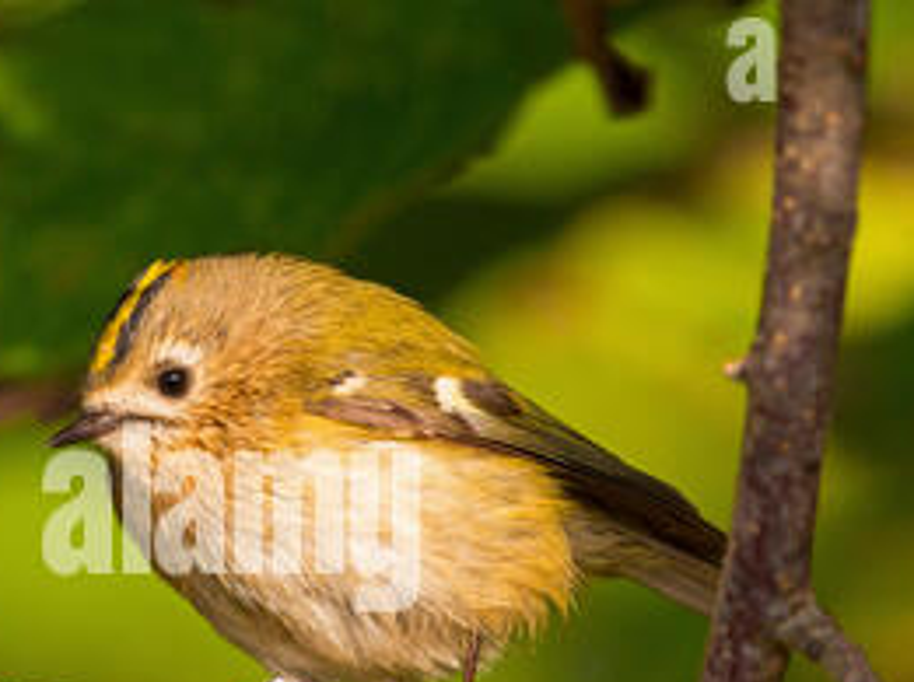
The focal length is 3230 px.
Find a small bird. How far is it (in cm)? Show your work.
Location: (302, 459)
Edges: (92, 361), (709, 606)
Apparent size = √((709 − 92)² + (606 − 361)²) = 664 px
True size ≈ 7.3 cm
Depth = focal length × true size / apparent size = 3230 × 7.3 / 664 = 35.5 cm
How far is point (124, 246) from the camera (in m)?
0.334
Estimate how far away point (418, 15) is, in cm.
33.0
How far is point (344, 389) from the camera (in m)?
0.358
